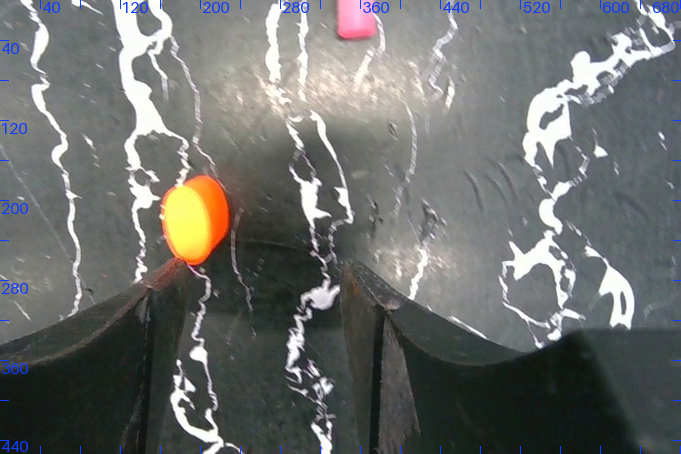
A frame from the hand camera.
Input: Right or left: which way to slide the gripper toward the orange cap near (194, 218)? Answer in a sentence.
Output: Relative to the gripper, the orange cap near (194, 218) is on the left.
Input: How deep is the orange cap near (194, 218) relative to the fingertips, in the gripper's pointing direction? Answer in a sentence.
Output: Measured along the approach axis, the fingertips are short of the orange cap near (194, 218) by 1.0 cm.
